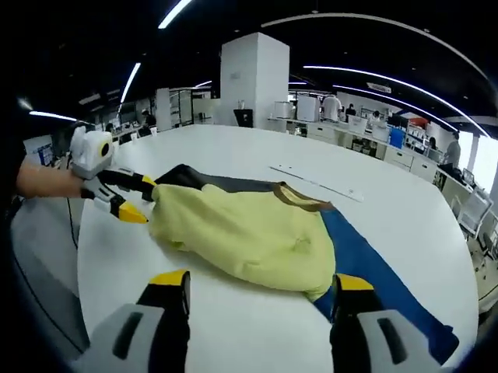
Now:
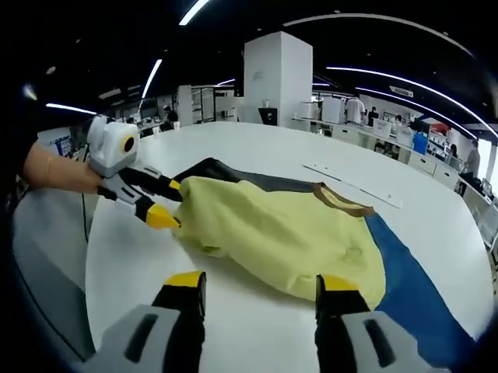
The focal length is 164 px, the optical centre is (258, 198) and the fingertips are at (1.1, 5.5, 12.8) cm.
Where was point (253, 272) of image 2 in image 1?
[213, 262]
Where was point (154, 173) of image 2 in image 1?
[128, 172]
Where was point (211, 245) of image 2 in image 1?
[180, 241]
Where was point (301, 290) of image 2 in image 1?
[249, 274]
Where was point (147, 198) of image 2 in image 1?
[120, 196]
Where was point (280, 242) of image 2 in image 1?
[237, 237]
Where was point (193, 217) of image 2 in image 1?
[162, 218]
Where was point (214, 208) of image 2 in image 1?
[178, 210]
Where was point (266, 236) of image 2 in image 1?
[225, 232]
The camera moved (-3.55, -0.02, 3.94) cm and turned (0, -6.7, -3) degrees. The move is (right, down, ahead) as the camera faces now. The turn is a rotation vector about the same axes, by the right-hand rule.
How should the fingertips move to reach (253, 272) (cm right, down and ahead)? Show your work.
Same point in image 1: (213, 262)
Lens distortion: too large to triangulate
Depth by eye ≈ 16.0 cm
Right of the camera ≈ -0.5 cm
Down from the camera ≈ 7.7 cm
From the fingertips = (right, down, depth) - fingertips = (-0.5, 7.7, 16.0) - (1.1, 5.5, 12.8) = (-1.6, 2.2, 3.2) cm
Between the fingers? no
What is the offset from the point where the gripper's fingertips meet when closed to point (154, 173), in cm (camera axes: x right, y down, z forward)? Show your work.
Same point in image 1: (128, 172)
Lens distortion: too large to triangulate
Depth by eye ≈ 22.5 cm
Right of the camera ≈ -16.8 cm
Down from the camera ≈ -4.1 cm
From the fingertips = (right, down, depth) - fingertips = (-16.8, -4.1, 22.5) - (1.1, 5.5, 12.8) = (-17.9, -9.6, 9.7) cm
Between the fingers? no
